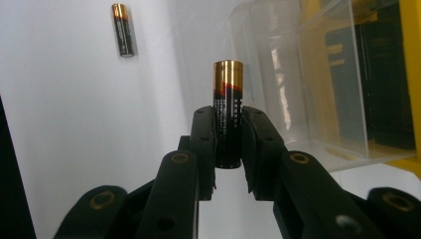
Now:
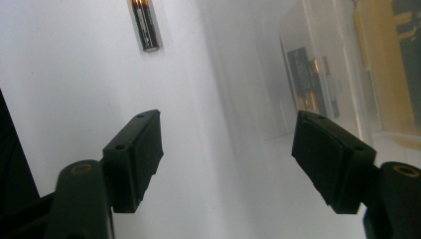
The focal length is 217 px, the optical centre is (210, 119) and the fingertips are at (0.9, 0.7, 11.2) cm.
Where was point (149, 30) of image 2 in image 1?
[126, 39]
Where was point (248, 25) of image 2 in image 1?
[211, 42]
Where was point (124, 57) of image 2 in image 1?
[104, 60]
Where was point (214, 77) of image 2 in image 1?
[179, 83]
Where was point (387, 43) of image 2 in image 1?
[320, 68]
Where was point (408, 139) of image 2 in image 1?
[334, 149]
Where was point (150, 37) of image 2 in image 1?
[127, 45]
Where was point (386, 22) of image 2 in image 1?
[320, 51]
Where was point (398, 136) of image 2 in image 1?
[327, 146]
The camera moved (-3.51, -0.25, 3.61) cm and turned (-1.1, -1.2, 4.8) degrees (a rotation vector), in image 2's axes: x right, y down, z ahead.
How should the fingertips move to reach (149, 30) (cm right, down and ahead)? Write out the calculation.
Same point in image 1: (126, 39)
Lens distortion: small
With the camera's turn undone = (126, 39) rotated by (1.1, 1.2, -4.8) degrees = (124, 42)
Shift in x = 124 - 149 = -25 px
Pixels from centre = 124 - 210 = -86 px
Depth = (focal length · move right - pixels from centre · move ahead) / shift = (217 · (-3.51) - (-86) · 3.61) / (-25) = (-761.67 - (-310.46)) / (-25) = -451.21 / (-25) = 18.0 cm
Right of the camera = (x - centre x) · depth / focal length = (149 - 210) · 18.0 / 217 = -5.1 cm
Down from the camera = (y - centre y) · depth / focal length = (30 - 119) · 18.0 / 217 = -7.4 cm
From the fingertips = (right, down, depth) - fingertips = (-5.1, -7.4, 18.0) - (0.9, 0.7, 11.2) = (-6.0, -8.1, 6.8) cm
Between the fingers? no
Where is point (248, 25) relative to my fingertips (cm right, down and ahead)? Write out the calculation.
Same point in image 1: (211, 42)
Lens distortion: small
With the camera's turn undone = (211, 42) rotated by (1.1, 1.2, -4.8) degrees = (209, 37)
Shift in x = 209 - 248 = -39 px
Pixels from centre = 209 - 210 = -1 px
Depth = (focal length · move right - pixels from centre · move ahead) / shift = (217 · (-3.51) - (-1) · 3.61) / (-39) = (-761.67 - (-3.61)) / (-39) = -758.06 / (-39) = 19.4 cm
Right of the camera = (x - centre x) · depth / focal length = (248 - 210) · 19.4 / 217 = 3.4 cm
Down from the camera = (y - centre y) · depth / focal length = (25 - 119) · 19.4 / 217 = -8.4 cm
From the fingertips = (right, down, depth) - fingertips = (3.4, -8.4, 19.4) - (0.9, 0.7, 11.2) = (2.5, -9.1, 8.2) cm
Between the fingers? no
